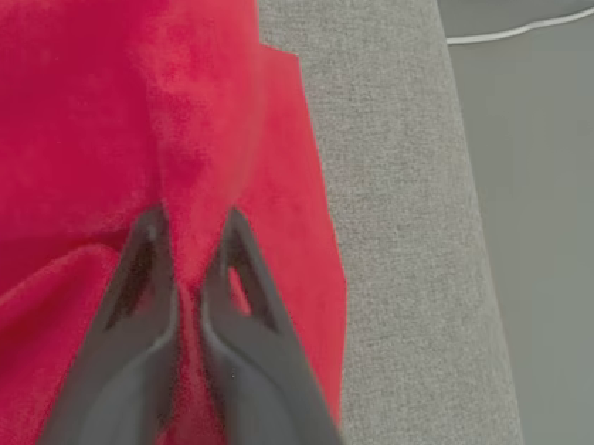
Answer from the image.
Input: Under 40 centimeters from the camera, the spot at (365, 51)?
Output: Yes
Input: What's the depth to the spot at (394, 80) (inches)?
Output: The spot at (394, 80) has a depth from the camera of 12.1 inches.
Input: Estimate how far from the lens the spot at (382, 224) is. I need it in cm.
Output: In camera coordinates, the spot at (382, 224) has a depth of 28.2 centimeters.
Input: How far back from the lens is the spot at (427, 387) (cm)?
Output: From the lens, the spot at (427, 387) is about 27.6 centimeters away.
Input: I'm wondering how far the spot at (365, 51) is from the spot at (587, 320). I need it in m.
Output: The spot at (587, 320) and the spot at (365, 51) sit about 0.466 meters from each other.
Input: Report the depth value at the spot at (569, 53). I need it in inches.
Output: From where the picture was taken, the spot at (569, 53) is about 29.0 inches away.
